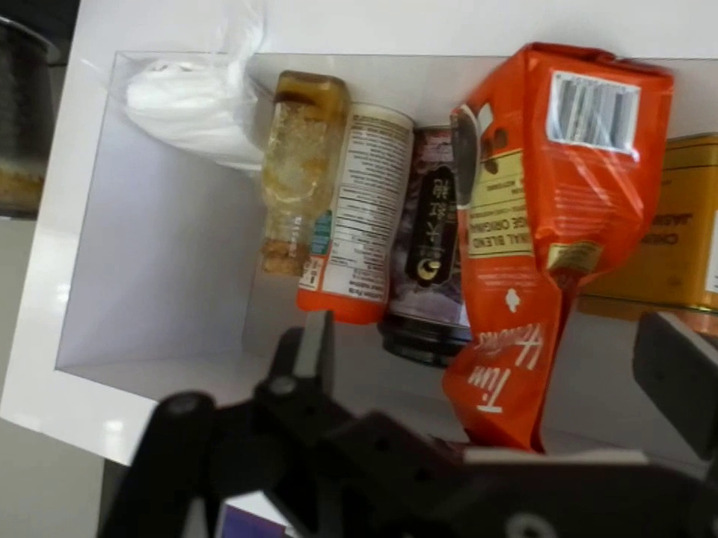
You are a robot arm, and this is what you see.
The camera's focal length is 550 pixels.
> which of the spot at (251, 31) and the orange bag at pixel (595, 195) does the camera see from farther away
the spot at (251, 31)
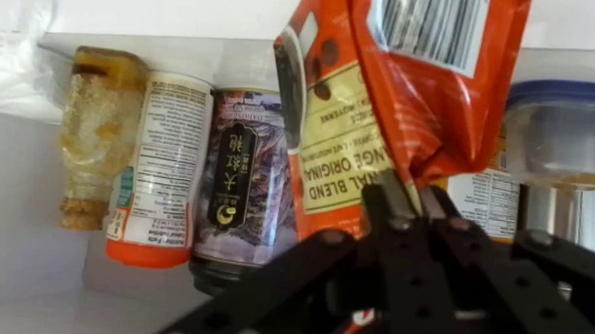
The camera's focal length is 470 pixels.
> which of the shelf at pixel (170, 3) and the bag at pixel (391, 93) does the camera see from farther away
the shelf
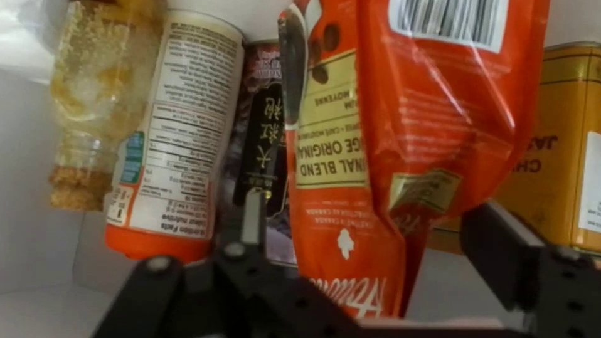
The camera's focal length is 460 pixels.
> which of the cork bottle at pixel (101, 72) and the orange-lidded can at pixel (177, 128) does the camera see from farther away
the orange-lidded can
